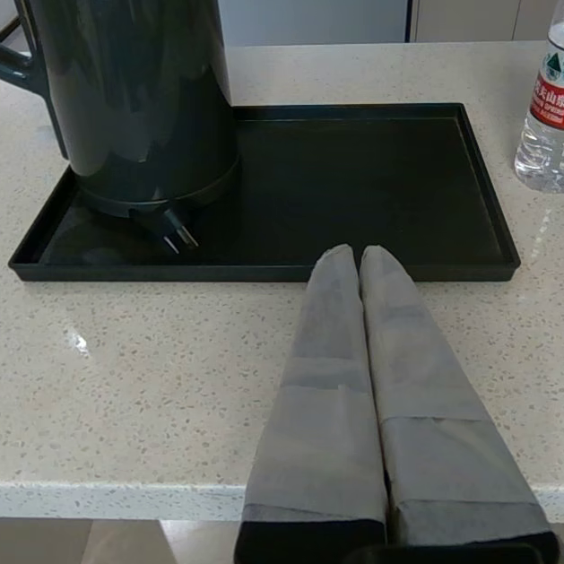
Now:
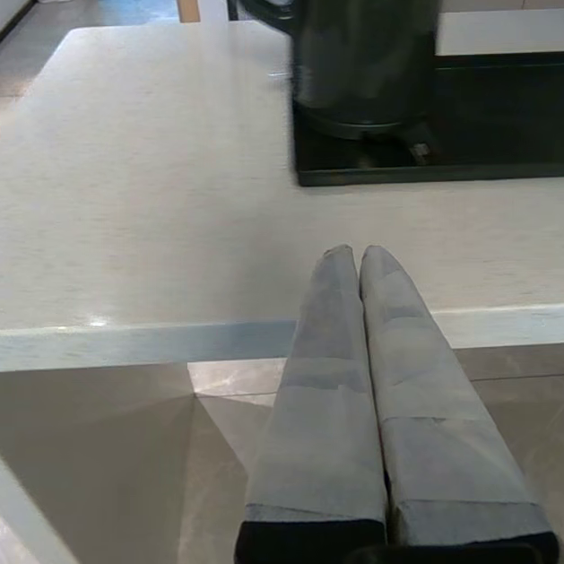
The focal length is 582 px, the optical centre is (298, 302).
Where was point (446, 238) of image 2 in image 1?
[151, 369]
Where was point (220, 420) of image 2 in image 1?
hidden
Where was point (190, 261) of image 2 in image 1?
out of view
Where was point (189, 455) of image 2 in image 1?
hidden
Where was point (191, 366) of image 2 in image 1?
hidden
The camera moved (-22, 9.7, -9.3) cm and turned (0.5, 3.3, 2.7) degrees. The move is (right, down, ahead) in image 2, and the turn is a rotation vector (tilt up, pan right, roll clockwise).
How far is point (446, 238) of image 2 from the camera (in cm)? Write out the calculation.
Match in image 1: (151, 369)
Lens distortion: small
Corrected for the turn = (151, 369) rotated by (-0.5, -3.3, -2.7) degrees = (118, 383)
Parallax in x = 118 − 446 = -328 px
Pixels from centre = 118 − 298 = -180 px
Depth = (focal length × move right − pixels from centre × move ahead) ÷ parallax = (582 × (-22) − (-180) × (-9.3)) ÷ (-328) = (-12804 − 1674) ÷ (-328) = -14478 ÷ (-328) = 44.1 cm
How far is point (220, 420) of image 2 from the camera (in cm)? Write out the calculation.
Match in image 1: hidden, so can't triangulate
Estimated depth ≈ 133.5 cm
